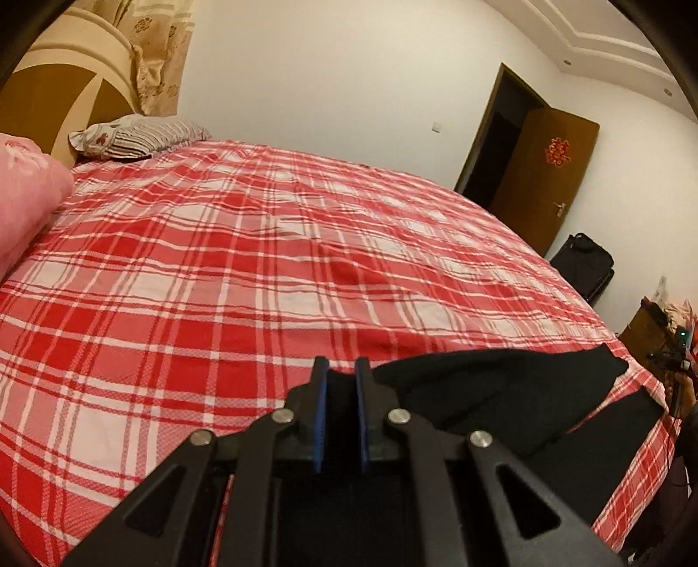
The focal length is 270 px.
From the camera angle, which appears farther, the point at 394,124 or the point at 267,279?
the point at 394,124

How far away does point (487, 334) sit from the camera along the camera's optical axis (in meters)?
0.33

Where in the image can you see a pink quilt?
(26,196)

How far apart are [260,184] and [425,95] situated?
2043 mm

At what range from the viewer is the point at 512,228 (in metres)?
2.46

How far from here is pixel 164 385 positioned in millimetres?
154

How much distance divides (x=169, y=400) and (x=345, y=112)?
7.065ft

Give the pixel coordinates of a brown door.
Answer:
(545,175)

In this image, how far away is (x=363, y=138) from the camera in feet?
6.11

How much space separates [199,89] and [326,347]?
2102 millimetres

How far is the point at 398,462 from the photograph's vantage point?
0.06m

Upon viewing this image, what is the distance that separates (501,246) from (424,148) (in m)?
1.68

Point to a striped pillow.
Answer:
(135, 138)

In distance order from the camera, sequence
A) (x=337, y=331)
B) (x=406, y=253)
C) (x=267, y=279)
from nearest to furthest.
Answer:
1. (x=337, y=331)
2. (x=267, y=279)
3. (x=406, y=253)

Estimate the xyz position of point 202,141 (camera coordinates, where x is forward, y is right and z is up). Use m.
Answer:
(0.879, -0.587, 0.663)

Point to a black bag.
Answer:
(585, 262)

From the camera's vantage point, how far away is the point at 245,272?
0.29m

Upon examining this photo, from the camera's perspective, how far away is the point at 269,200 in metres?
0.47

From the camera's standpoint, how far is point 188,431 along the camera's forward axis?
0.14 meters

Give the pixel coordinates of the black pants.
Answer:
(502, 393)

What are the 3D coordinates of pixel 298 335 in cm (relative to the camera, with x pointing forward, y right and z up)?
(23.8, -3.9, -3.4)

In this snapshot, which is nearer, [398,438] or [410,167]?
[398,438]
